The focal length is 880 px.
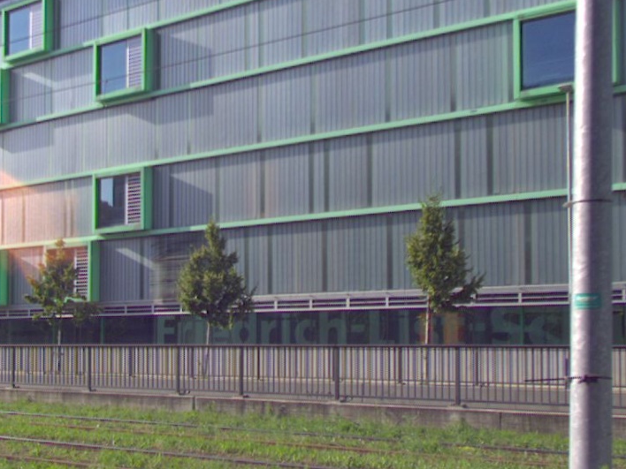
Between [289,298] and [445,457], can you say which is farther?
[289,298]

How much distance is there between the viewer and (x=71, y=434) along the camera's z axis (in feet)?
40.3

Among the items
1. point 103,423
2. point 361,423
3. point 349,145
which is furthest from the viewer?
point 349,145

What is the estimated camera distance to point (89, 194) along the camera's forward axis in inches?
1910

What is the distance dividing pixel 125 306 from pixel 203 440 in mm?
35748

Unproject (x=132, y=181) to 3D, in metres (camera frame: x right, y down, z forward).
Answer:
(-9.63, -2.78, 46.43)

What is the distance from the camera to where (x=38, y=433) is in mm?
11959

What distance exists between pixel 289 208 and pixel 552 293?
39.8 feet

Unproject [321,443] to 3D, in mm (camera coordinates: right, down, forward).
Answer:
(107, 2771, 12042)

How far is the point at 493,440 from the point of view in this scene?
13.1m

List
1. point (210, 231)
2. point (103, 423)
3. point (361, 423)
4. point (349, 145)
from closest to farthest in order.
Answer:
point (103, 423), point (361, 423), point (210, 231), point (349, 145)

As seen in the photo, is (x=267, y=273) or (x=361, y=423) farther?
(x=267, y=273)

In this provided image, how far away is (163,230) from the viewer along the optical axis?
45.6 m

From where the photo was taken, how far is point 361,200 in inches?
1603

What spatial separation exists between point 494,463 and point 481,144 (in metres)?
29.3

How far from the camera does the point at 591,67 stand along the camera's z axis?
4267 mm

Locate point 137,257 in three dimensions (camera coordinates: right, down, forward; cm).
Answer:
(-939, 115, 4640)

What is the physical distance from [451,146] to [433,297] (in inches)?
323

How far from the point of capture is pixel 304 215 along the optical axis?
41.7m

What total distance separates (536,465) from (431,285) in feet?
71.9

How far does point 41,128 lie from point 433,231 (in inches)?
1077

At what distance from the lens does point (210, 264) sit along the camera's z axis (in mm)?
37782
